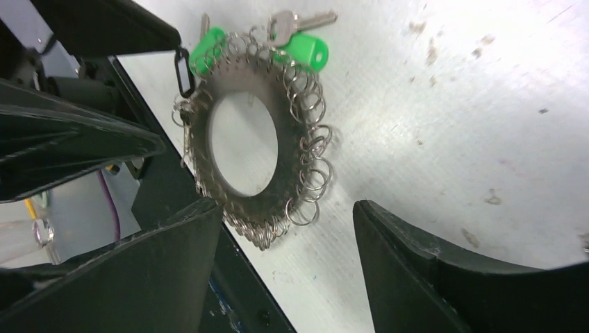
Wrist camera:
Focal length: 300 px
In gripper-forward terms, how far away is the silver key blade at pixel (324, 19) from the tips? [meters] 0.110
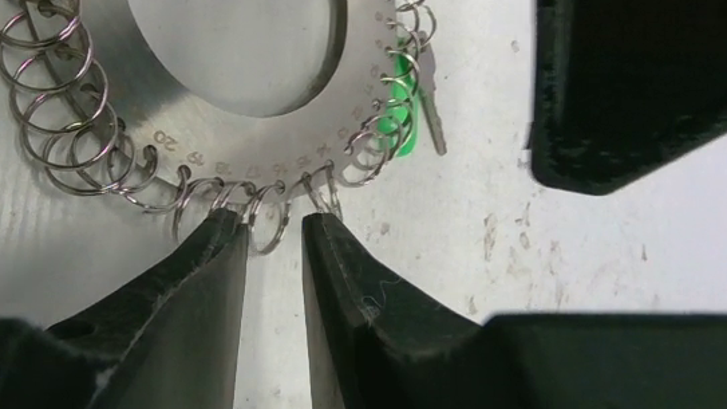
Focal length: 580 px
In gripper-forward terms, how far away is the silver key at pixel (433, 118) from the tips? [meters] 0.089
